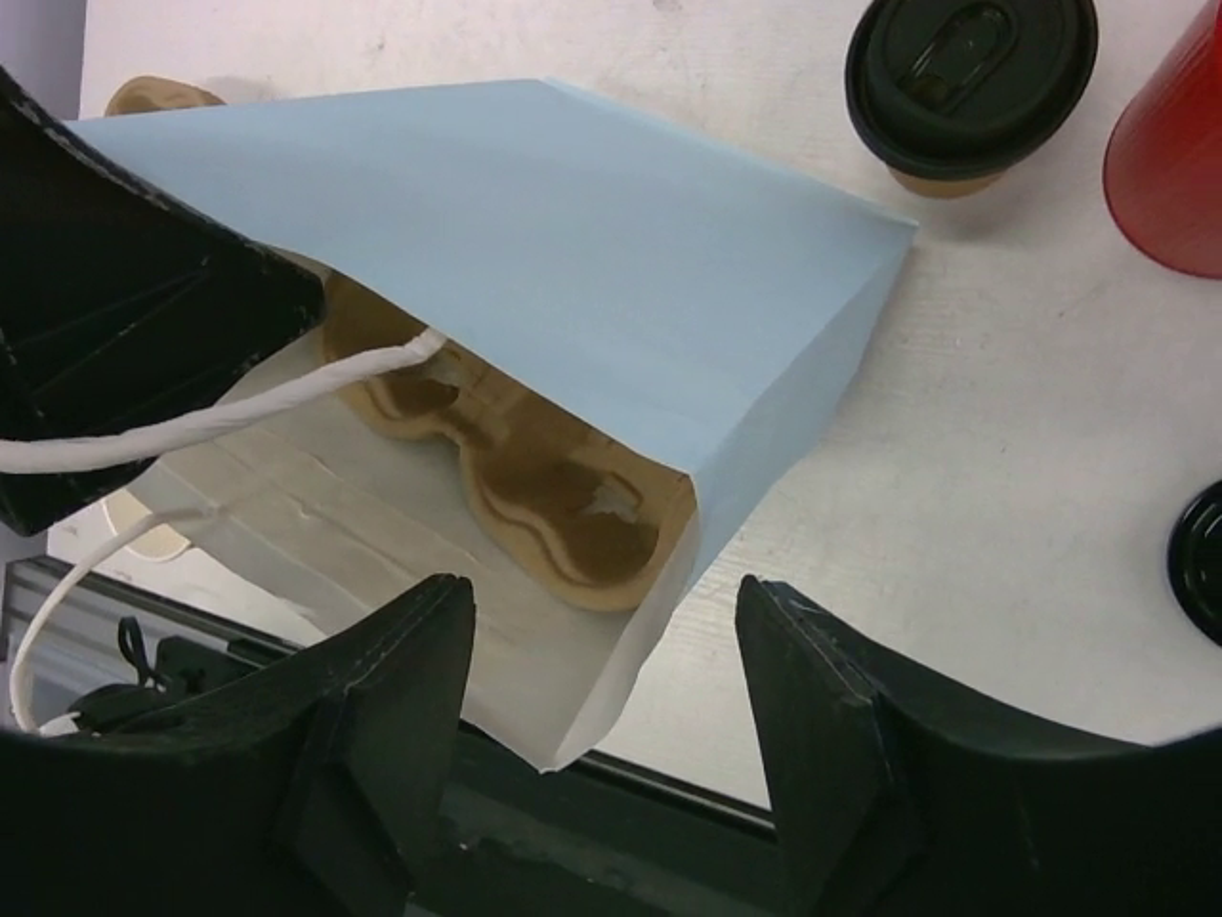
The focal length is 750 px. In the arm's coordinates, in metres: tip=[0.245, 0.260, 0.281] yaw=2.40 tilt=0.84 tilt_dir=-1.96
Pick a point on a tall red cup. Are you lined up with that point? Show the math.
Tall red cup: pixel (1175, 155)
Spot straight below the gripper: (785, 448)
Offset right in the image ≈ 0.149 m
Offset up in the image ≈ 0.119 m
Image right, in the arm's axes = (cos(yaw), sin(yaw)) = (cos(2.40), sin(2.40)) = (-0.737, 0.675)
Image up, in the arm's axes = (-sin(yaw), cos(yaw)) = (-0.675, -0.737)
Move = offset right × image right + offset up × image up = 0.149 × (-0.737, 0.675) + 0.119 × (-0.675, -0.737) = (-0.190, 0.013) m
New position = tip + move = (0.245, 0.260) + (-0.190, 0.013) = (0.055, 0.273) m
Distance to move = √((-0.190)² + 0.013²) = 0.190 m
Lined up (within 0.02 m)? 0.190 ≥ 0.02, so no
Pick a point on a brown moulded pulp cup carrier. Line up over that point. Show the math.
Brown moulded pulp cup carrier: pixel (556, 497)
Spot straight below the gripper: (785, 448)
Offset right in the image ≈ -0.059 m
Offset up in the image ≈ -0.008 m
Image right, in the arm's axes = (cos(yaw), sin(yaw)) = (cos(2.40), sin(2.40)) = (-0.737, 0.675)
Image up, in the arm's axes = (-sin(yaw), cos(yaw)) = (-0.675, -0.737)
Move = offset right × image right + offset up × image up = -0.059 × (-0.737, 0.675) + (-0.008) × (-0.675, -0.737) = (0.049, -0.034) m
New position = tip + move = (0.245, 0.260) + (0.049, -0.034) = (0.294, 0.226) m
Distance to move = √(0.049² + (-0.034)²) = 0.060 m
Already lined up (within 0.02 m)? 0.060 ≥ 0.02, so no
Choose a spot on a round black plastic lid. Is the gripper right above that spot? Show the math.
Round black plastic lid: pixel (972, 90)
Spot straight below the gripper: (785, 448)
Offset right in the image ≈ 0.079 m
Offset up in the image ≈ 0.143 m
Image right, in the arm's axes = (cos(yaw), sin(yaw)) = (cos(2.40), sin(2.40)) = (-0.737, 0.675)
Image up, in the arm's axes = (-sin(yaw), cos(yaw)) = (-0.675, -0.737)
Move = offset right × image right + offset up × image up = 0.079 × (-0.737, 0.675) + 0.143 × (-0.675, -0.737) = (-0.155, -0.052) m
New position = tip + move = (0.245, 0.260) + (-0.155, -0.052) = (0.090, 0.208) m
Distance to move = √((-0.155)² + (-0.052)²) = 0.163 m
Lined up (within 0.02 m)? 0.163 ≥ 0.02, so no
